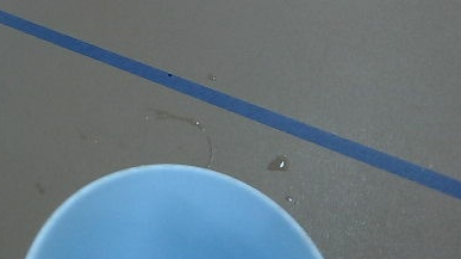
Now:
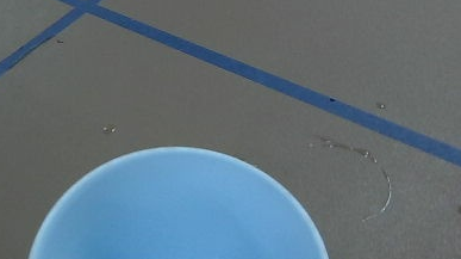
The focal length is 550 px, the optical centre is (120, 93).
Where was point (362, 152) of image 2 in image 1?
[192, 121]
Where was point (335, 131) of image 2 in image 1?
[169, 104]
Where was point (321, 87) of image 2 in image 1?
[161, 64]
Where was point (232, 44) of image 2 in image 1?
[85, 27]
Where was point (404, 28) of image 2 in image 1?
[241, 4]
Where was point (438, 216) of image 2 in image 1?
[251, 174]
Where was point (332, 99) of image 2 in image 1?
[170, 74]
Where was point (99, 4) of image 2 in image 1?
out of view
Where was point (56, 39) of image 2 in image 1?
out of view
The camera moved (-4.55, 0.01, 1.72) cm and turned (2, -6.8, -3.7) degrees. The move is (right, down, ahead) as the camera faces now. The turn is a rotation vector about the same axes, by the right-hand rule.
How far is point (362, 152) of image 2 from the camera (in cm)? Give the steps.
In image 1: (192, 121)
Lens distortion: small
With the camera's turn undone = (192, 121) rotated by (-2, 6.8, 3.7) degrees = (257, 148)
Parallax in x = 257 - 362 = -105 px
Pixels from centre = 257 - 120 = 137 px
Depth = (focal length * move right - pixels from centre * move ahead) / parallax = (550 * (-4.55) - 137 * 1.72) / (-105) = (-2502.5 - 235.64) / (-105) = -2738.14 / (-105) = 26.1 cm
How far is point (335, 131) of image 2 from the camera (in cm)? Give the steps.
In image 1: (169, 104)
Lens distortion: small
With the camera's turn undone = (169, 104) rotated by (-2, 6.8, 3.7) degrees = (234, 129)
Parallax in x = 234 - 335 = -101 px
Pixels from centre = 234 - 120 = 114 px
Depth = (focal length * move right - pixels from centre * move ahead) / parallax = (550 * (-4.55) - 114 * 1.72) / (-101) = (-2502.5 - 196.08) / (-101) = -2698.58 / (-101) = 26.7 cm
